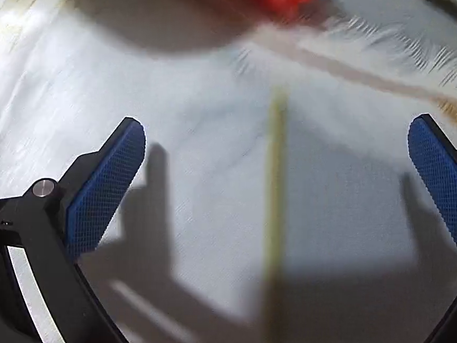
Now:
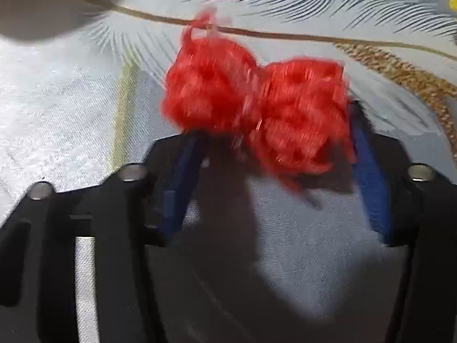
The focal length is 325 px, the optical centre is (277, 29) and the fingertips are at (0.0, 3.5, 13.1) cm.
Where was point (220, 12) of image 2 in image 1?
[354, 56]
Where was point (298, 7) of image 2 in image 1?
[408, 61]
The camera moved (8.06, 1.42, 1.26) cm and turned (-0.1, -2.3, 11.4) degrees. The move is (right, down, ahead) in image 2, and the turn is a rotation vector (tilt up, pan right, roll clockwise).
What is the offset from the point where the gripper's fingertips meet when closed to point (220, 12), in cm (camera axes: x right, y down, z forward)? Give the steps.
Match in image 1: (354, 56)
Lens distortion: small
Corrected for the turn = (354, 56) rotated by (0.1, 2.3, -11.4) degrees = (372, 38)
Shift in x = 372 - 220 = 152 px
Pixels from centre = 372 - 277 = 95 px
Depth = (focal length * move right - pixels from centre * move ahead) / shift = (325 * 8.06 - 95 * 1.26) / 152 = (2619.5 - 119.7) / 152 = 2499.8 / 152 = 16.4 cm
Right of the camera = (x - centre x) * depth / focal length = (220 - 277) * 16.4 / 325 = -2.9 cm
Down from the camera = (y - centre y) * depth / focal length = (12 - 29) * 16.4 / 325 = -0.9 cm
From the fingertips = (right, down, depth) - fingertips = (-2.9, -0.9, 16.4) - (0.0, 3.5, 13.1) = (-2.9, -4.4, 3.3) cm
Would the fingertips close on that exact spot? no
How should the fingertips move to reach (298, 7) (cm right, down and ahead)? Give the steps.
Match in image 1: (408, 61)
Lens distortion: small
Corrected for the turn = (408, 61) rotated by (0.1, 2.3, -11.4) degrees = (427, 33)
Shift in x = 427 - 298 = 129 px
Pixels from centre = 427 - 277 = 150 px
Depth = (focal length * move right - pixels from centre * move ahead) / shift = (325 * 8.06 - 150 * 1.26) / 129 = (2619.5 - 189) / 129 = 2430.5 / 129 = 18.8 cm
Right of the camera = (x - centre x) * depth / focal length = (298 - 277) * 18.8 / 325 = 1.2 cm
Down from the camera = (y - centre y) * depth / focal length = (7 - 29) * 18.8 / 325 = -1.3 cm
From the fingertips = (right, down, depth) - fingertips = (1.2, -1.3, 18.8) - (0.0, 3.5, 13.1) = (1.2, -4.8, 5.7) cm
Would the fingertips close on that exact spot? no
